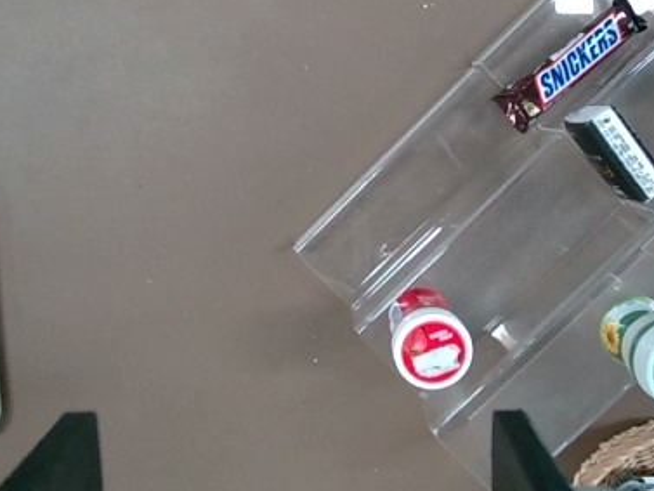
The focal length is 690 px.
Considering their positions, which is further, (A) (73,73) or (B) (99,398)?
(B) (99,398)

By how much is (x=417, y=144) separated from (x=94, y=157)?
29.0 centimetres

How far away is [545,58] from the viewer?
0.551 meters

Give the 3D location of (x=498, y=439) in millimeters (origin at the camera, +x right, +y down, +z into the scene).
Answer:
(33, 37, 135)

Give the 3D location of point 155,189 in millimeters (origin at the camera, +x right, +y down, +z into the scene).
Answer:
(-155, -51, 624)

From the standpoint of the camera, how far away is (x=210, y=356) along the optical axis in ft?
2.139

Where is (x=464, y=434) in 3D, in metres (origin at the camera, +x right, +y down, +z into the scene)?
(0.117, 0.160, 0.602)

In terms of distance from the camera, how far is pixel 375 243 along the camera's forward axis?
0.628 meters

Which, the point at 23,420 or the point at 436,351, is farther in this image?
the point at 23,420

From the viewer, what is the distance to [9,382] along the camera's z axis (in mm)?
663

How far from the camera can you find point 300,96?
0.605 m

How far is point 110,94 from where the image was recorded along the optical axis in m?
0.609

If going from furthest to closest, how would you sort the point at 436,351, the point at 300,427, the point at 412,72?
the point at 300,427 → the point at 412,72 → the point at 436,351

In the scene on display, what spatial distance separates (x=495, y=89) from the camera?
595 millimetres

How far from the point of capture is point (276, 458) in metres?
0.668

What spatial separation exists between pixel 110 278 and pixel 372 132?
274 millimetres

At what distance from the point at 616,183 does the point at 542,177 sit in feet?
0.406

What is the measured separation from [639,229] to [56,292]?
0.515m

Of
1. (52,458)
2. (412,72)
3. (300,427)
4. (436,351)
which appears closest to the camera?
(52,458)

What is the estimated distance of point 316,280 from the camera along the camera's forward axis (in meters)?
0.638

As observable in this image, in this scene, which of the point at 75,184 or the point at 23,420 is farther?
the point at 23,420

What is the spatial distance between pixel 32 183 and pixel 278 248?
229 millimetres

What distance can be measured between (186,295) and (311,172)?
0.162 metres
